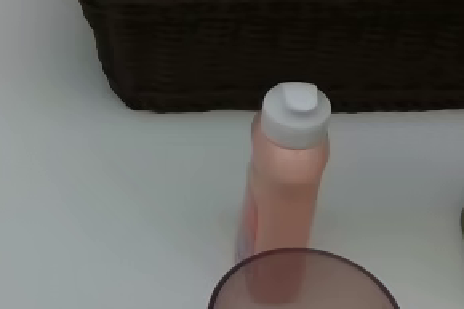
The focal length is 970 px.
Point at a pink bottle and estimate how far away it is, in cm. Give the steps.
Position in the image: (292, 122)
Edges: (248, 168), (320, 178)
Size in the image = sqrt((320 - 248)^2 + (178 - 168)^2) = 73 px
Actual size: about 3.1 cm
Depth = focal length * actual size / size in the image = 970 * 3.1 / 73 = 41.2 cm
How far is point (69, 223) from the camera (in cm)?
50.7
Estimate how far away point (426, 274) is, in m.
0.492
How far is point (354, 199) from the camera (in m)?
0.525
